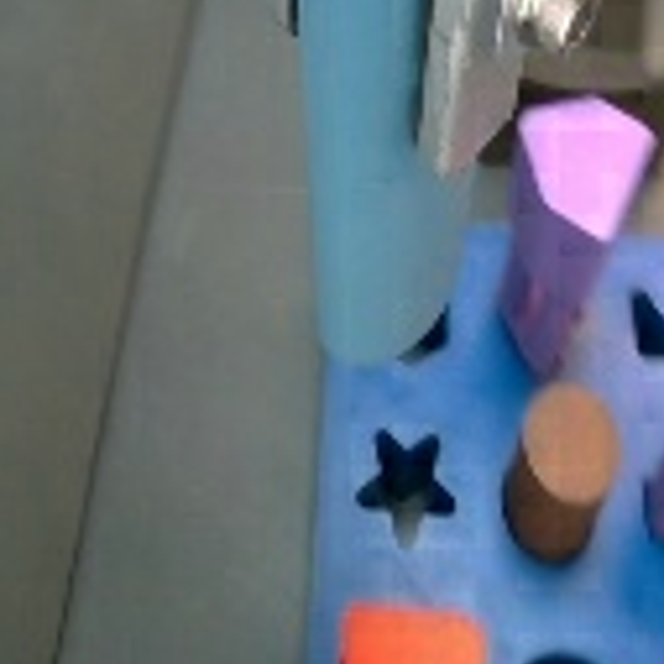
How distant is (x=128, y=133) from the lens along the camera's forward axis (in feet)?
1.670

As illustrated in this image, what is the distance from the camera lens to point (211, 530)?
0.436 m

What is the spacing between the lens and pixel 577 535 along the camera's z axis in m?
0.357

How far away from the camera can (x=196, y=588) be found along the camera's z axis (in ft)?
1.391

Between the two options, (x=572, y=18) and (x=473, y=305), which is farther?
(x=473, y=305)

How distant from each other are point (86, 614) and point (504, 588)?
0.674ft

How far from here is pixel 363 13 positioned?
0.118 meters

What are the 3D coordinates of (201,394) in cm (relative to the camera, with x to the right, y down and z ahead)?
(-7.3, 2.6, 46.5)

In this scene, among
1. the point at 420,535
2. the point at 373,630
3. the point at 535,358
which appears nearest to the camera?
the point at 373,630

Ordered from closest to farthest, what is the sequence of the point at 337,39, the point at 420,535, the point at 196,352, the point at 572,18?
the point at 572,18 → the point at 337,39 → the point at 420,535 → the point at 196,352

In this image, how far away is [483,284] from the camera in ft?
1.419

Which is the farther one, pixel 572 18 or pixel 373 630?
pixel 373 630

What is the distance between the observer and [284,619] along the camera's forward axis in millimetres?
417

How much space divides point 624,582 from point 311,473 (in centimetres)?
16.2

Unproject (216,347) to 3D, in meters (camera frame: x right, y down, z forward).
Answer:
(-0.066, 0.006, 0.477)

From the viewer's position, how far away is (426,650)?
12.25 inches

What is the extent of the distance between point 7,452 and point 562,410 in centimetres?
26.3

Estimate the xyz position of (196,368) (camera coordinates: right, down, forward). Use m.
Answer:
(-0.077, 0.015, 0.472)

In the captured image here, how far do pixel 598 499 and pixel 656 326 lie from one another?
12.7 cm

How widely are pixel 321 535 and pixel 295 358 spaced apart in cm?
11.1

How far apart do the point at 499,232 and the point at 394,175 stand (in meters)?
0.312

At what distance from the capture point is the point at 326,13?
4.83 inches

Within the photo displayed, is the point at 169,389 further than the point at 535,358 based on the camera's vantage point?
Yes
